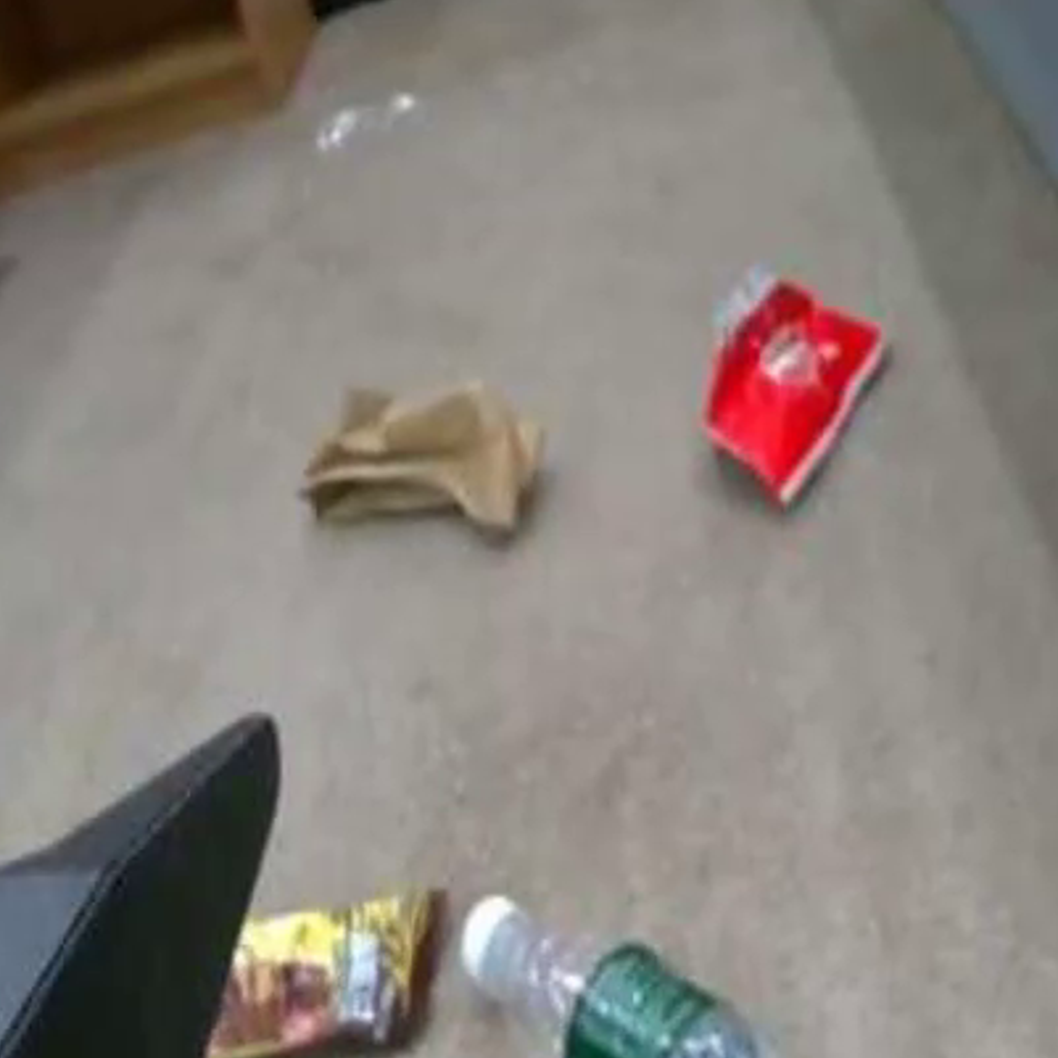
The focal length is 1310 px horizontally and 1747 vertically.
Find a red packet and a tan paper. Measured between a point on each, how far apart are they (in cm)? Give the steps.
Red packet: at (798, 357), depth ≈ 88.3 cm
Tan paper: at (428, 449), depth ≈ 89.6 cm
Difference in the image plane ≈ 25.7 cm
Depth difference = 89.6 − 88.3 = 1.3 cm
Straight-line distance = √(difference in the image plane² + depth difference²) = √(25.7² + 1.3²) = 25.7 cm
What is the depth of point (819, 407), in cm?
87.0
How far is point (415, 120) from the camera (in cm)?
153.1
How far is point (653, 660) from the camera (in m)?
0.763
